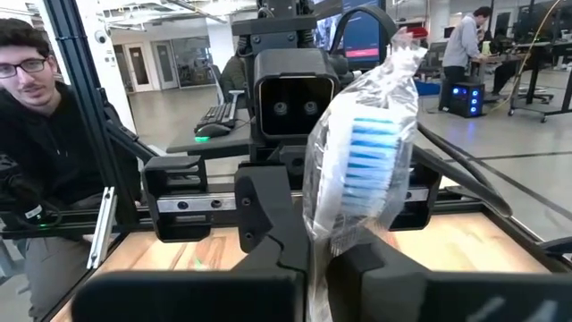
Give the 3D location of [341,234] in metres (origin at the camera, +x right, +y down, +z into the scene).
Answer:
(0.014, 0.019, 0.075)

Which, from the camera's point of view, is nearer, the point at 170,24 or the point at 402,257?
the point at 402,257

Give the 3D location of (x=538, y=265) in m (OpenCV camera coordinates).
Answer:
(0.377, 0.155, 0.431)

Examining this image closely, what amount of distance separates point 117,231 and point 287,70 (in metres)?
0.595

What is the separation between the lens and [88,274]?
49.4 cm

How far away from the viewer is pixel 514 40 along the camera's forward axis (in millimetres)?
3949

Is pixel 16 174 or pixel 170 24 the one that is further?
pixel 170 24

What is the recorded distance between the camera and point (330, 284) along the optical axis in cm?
8.3

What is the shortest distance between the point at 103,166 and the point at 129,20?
465.6cm

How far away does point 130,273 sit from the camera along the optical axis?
0.116 ft

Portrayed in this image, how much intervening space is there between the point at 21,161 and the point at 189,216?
674 mm

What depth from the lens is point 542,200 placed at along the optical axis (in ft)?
6.765

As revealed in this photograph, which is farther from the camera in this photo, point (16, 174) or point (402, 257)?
point (16, 174)

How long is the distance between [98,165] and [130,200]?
0.094 meters

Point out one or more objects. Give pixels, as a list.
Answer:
- person (36, 116)

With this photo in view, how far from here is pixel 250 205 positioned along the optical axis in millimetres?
166

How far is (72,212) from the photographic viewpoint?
0.649 metres

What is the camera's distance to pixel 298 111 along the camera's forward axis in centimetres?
17.9
